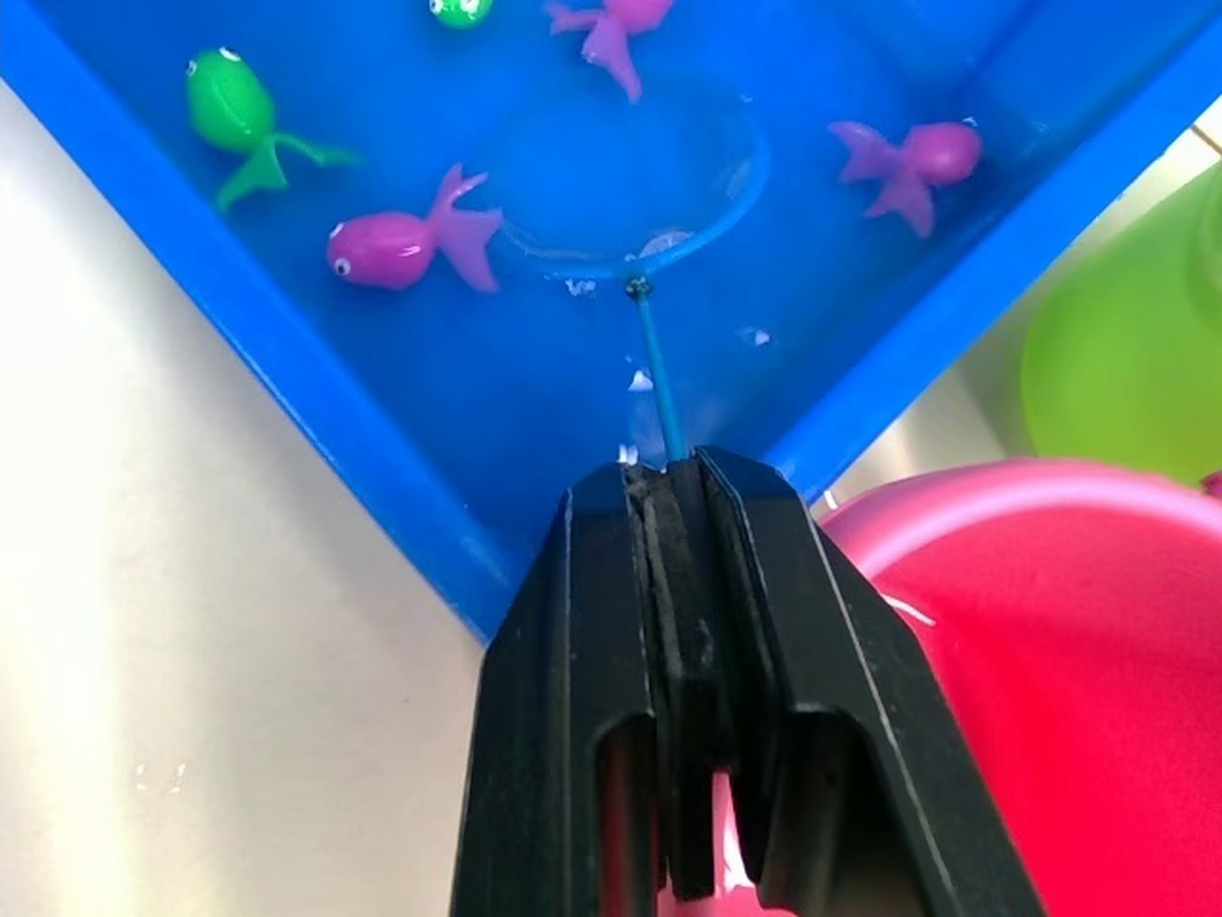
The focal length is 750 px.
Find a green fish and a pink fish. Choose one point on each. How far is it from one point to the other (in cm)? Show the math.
Green fish: pixel (231, 104), depth ≈ 17.2 cm
Pink fish: pixel (379, 249), depth ≈ 17.0 cm
Gap across the image ≈ 4.9 cm
Depth gap = 17.2 − 17.0 = 0.2 cm
Distance = √(gap across the image² + depth gap²) = √(4.9² + 0.2²) = 4.9 cm
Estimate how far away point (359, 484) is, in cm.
9.9
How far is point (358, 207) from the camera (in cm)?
18.2
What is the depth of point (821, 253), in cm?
19.1
